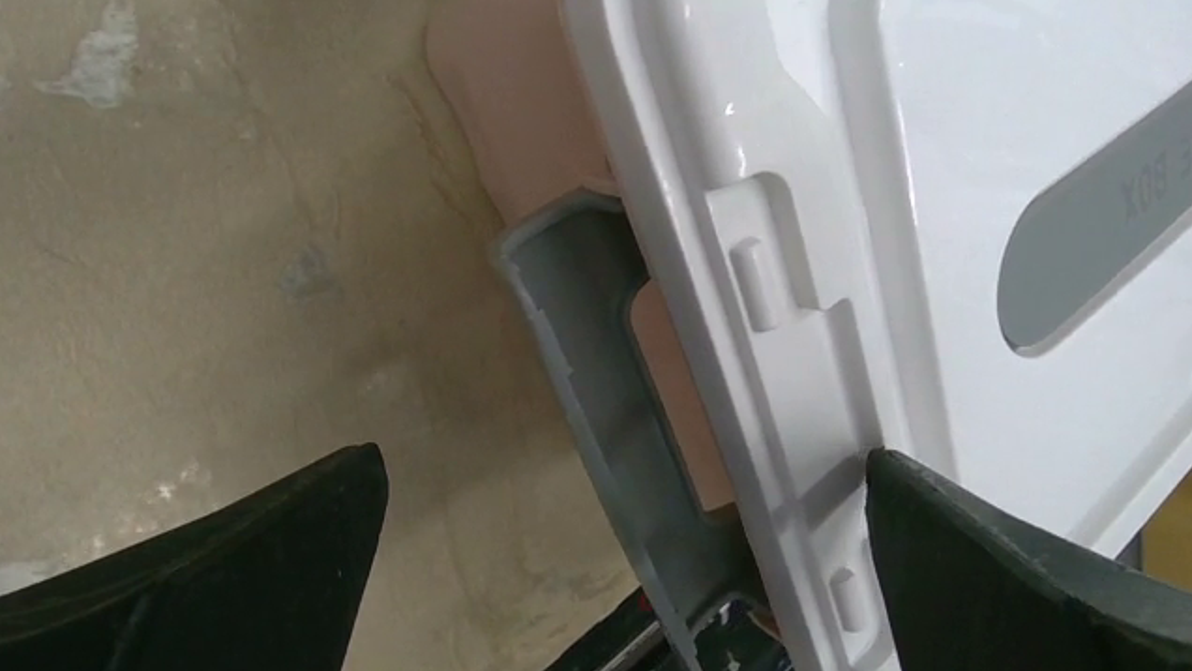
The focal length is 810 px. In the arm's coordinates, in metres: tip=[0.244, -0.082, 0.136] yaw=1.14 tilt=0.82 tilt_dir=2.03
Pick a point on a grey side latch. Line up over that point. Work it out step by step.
Grey side latch: pixel (589, 347)
Spot straight below the gripper: (622, 463)
Offset right in the picture ≈ -0.007 m
Offset up in the picture ≈ 0.023 m
Picture right, in the arm's axes = (cos(yaw), sin(yaw)) = (cos(1.14), sin(1.14)) = (0.418, 0.909)
Picture up, in the arm's axes = (-sin(yaw), cos(yaw)) = (-0.909, 0.418)
Move = offset right · picture right + offset up · picture up = -0.007 · (0.418, 0.909) + 0.023 · (-0.909, 0.418) = (-0.024, 0.003) m
New position = tip + move = (0.244, -0.082) + (-0.024, 0.003) = (0.220, -0.079) m
Length of the move = √((-0.024)² + 0.003²) = 0.024 m
Lined up before moving (within 0.02 m)? 0.024 ≥ 0.02, so no
